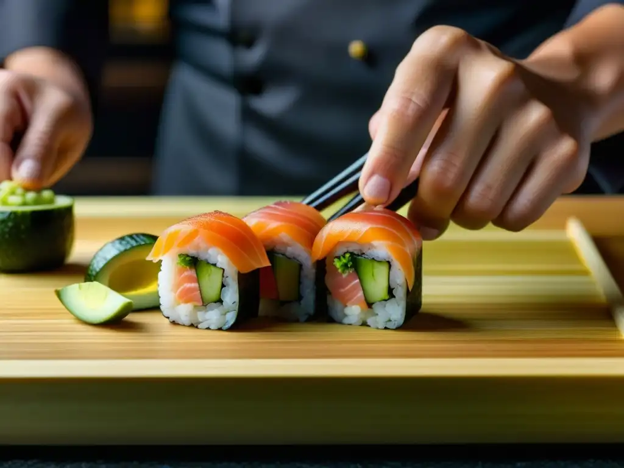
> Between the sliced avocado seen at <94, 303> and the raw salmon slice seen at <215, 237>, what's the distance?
Roughly 6.0cm in a straight line.
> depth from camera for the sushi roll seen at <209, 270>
The camera is 49.0cm from the sushi roll seen at <209, 270>.
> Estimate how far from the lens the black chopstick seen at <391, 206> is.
Depth: 52.1cm.
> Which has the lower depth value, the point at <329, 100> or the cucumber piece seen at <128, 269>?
The cucumber piece seen at <128, 269> sits closer.
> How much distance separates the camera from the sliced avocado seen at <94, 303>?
It's about 49.3cm away.
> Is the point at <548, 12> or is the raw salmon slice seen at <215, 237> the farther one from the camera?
My answer is the point at <548, 12>.
